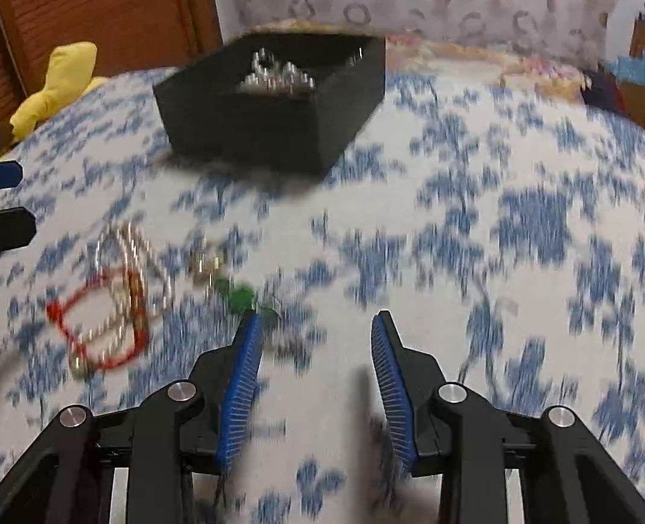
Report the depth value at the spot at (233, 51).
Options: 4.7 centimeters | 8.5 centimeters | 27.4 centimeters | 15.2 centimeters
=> 27.4 centimeters
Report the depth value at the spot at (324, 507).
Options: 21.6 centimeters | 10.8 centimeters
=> 10.8 centimeters
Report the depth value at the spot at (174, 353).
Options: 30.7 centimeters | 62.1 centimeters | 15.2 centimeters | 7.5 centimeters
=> 15.2 centimeters
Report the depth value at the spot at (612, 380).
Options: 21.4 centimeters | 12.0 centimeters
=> 12.0 centimeters
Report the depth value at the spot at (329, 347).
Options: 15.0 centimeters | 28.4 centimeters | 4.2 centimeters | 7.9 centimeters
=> 15.0 centimeters
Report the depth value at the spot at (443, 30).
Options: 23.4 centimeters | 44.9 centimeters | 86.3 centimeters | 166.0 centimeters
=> 166.0 centimeters
